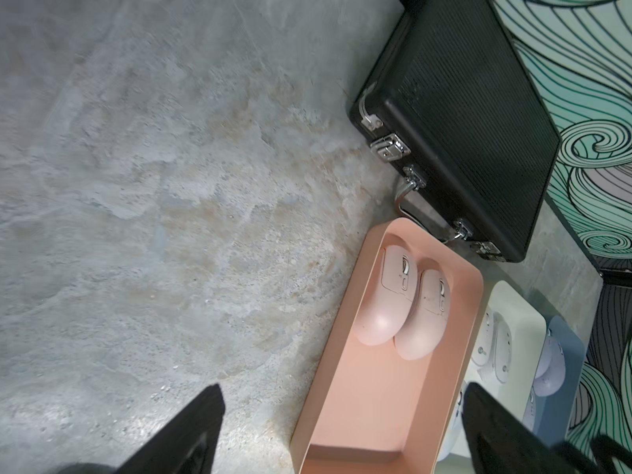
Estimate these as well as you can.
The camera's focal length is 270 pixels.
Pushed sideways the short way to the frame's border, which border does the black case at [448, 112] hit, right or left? Right.
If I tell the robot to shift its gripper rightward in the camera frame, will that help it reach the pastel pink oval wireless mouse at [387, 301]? Yes.
